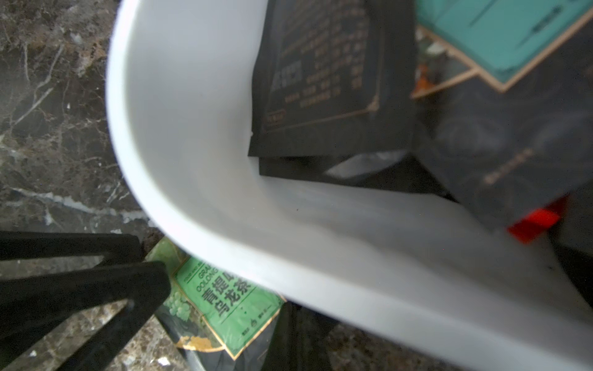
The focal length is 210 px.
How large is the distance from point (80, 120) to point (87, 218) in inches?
2.65

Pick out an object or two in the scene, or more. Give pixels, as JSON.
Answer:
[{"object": "box wall", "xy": [198, 129]}]

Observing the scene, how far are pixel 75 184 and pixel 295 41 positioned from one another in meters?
0.168

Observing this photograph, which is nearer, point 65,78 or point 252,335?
point 252,335

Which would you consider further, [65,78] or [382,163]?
[65,78]

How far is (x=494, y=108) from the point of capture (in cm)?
4.9

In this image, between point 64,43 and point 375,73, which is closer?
point 375,73

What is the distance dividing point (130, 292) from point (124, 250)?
0.042 metres

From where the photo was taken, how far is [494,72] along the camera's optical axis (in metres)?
0.049

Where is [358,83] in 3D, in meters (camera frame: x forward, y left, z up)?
(0.061, -0.019, 0.029)

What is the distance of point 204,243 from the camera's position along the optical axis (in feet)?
0.135

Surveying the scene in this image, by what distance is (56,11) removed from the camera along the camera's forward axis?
0.555ft

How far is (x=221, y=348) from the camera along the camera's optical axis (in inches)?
4.07

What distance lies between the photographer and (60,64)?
0.160 meters

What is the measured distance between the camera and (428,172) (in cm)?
6.0

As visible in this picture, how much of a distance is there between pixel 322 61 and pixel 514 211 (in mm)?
63

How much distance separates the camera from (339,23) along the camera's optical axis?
0.213ft

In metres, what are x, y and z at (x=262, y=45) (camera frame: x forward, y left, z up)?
(0.091, 0.013, 0.059)
